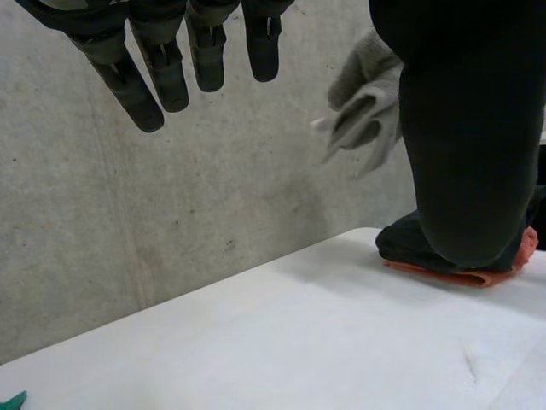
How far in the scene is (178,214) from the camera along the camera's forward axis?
698 millimetres

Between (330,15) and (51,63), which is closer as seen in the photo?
(51,63)

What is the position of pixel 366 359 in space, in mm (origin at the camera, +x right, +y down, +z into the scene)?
(116, 190, 419)

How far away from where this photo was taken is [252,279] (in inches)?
29.09

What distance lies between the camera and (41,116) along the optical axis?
0.55 metres

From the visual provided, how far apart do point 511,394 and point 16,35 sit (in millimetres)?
814

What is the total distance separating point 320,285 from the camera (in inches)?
25.73

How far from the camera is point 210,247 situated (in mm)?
746

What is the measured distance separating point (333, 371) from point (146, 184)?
1.559 ft

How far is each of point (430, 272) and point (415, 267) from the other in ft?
0.09

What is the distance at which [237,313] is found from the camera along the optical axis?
1.948 feet

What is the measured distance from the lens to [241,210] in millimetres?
784

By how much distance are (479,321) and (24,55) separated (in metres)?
0.80

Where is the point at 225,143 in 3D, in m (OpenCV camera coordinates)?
(-0.107, -0.142, 0.746)

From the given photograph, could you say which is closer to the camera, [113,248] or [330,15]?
[113,248]

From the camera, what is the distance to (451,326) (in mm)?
458

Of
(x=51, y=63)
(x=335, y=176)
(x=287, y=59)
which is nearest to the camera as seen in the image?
(x=51, y=63)

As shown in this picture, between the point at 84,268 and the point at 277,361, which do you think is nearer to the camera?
the point at 277,361

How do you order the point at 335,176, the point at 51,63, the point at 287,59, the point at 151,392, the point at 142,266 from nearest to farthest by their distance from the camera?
the point at 151,392
the point at 51,63
the point at 142,266
the point at 287,59
the point at 335,176

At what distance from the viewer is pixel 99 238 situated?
615 mm

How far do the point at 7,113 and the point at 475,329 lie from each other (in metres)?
0.77

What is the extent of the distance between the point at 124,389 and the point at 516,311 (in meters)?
0.55

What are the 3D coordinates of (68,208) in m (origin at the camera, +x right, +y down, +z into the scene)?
(-0.359, 0.002, 0.582)
